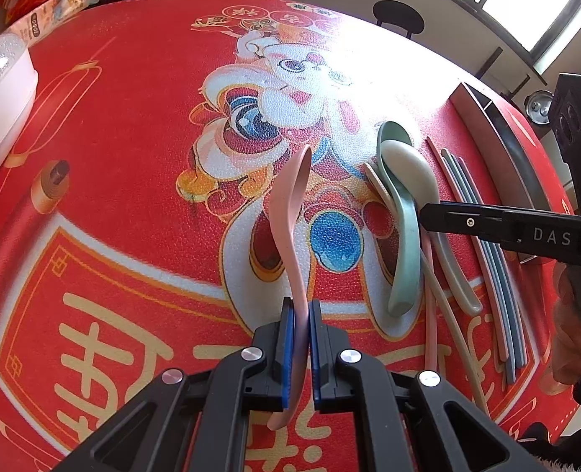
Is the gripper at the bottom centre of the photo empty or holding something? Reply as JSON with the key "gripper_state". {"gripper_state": "holding something"}
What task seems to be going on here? Picking up and sorting utensils
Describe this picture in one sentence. Black grippers reach over a red table covering with a colourful festive design, where spoons and chopsticks in pastel colours are laid out.
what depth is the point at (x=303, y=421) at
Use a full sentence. The distance between the camera and the point at (x=303, y=421) comes out to 10.7 cm.
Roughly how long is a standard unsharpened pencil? About 19 cm (7.5 inches)
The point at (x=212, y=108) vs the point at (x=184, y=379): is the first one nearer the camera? nope
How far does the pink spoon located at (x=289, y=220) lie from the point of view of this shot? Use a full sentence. The distance from the camera to the pink spoon located at (x=289, y=220) is 12.2 cm.
